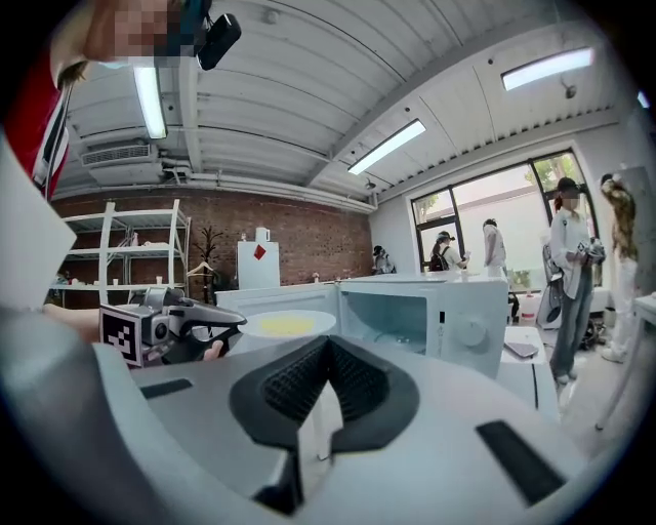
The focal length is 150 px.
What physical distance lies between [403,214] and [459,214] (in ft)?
3.528

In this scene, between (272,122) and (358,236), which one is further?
(358,236)

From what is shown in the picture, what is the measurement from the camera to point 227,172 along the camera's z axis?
208.0cm

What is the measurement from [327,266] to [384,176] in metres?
2.027

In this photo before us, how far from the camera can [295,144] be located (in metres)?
1.773

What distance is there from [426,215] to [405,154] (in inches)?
51.16

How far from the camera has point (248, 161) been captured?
196.2 cm

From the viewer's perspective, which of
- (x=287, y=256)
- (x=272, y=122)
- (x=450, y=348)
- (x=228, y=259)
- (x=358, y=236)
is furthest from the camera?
(x=358, y=236)

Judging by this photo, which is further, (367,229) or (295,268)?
(367,229)

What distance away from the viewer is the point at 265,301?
367mm

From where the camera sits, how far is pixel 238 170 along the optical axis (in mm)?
2102

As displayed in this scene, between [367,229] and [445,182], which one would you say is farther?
[367,229]

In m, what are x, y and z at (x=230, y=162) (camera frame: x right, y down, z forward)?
(-1.489, -1.452, 1.882)

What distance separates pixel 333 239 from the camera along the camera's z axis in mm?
3054

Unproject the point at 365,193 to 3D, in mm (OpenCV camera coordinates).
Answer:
(815, -1446, 3229)

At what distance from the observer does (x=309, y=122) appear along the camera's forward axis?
4.757 ft

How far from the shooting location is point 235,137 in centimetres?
148.2

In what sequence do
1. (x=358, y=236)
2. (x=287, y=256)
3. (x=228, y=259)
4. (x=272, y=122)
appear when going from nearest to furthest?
(x=272, y=122) < (x=228, y=259) < (x=287, y=256) < (x=358, y=236)

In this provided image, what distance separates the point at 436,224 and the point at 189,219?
4.092 meters

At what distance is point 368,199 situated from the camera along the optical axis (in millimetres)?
3413

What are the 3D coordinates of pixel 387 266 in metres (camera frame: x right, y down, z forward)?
(1.227, 0.158, 3.076)

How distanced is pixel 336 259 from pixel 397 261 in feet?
4.165

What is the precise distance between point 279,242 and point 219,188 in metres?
1.252
